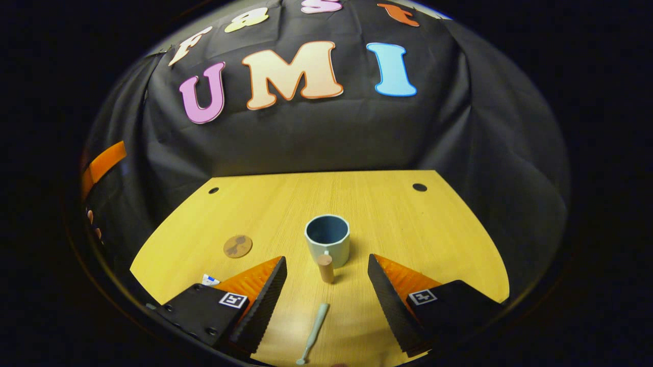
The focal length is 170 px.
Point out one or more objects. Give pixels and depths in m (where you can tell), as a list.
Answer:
- pale green toothbrush [316,326]
- wooden desktop [408,224]: 0.378 m
- toothpaste [209,280]: 0.242 m
- pale blue-green cup [328,238]: 0.333 m
- round brown coaster [237,246]: 0.350 m

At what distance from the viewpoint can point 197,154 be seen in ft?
1.816

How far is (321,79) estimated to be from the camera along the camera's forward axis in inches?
18.13

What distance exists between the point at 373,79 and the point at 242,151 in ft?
2.058

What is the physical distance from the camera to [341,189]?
55.8cm

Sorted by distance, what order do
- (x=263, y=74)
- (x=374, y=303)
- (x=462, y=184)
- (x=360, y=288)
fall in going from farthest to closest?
(x=462, y=184) → (x=263, y=74) → (x=360, y=288) → (x=374, y=303)

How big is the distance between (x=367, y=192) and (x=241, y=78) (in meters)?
0.685

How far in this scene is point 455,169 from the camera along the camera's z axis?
2.086 feet

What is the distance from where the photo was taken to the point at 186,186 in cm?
58.3

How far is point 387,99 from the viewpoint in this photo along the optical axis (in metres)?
0.493

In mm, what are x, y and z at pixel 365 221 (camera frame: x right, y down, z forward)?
(100, 100, 409)

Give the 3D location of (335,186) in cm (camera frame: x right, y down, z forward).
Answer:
(3.0, -0.7, 57.9)

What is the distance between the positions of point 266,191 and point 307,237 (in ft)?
1.294

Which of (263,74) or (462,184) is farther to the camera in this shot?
(462,184)

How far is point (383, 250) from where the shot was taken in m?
0.321

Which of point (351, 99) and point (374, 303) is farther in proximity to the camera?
point (351, 99)

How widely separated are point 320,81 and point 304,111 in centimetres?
14.5

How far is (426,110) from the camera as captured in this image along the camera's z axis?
1.634 ft
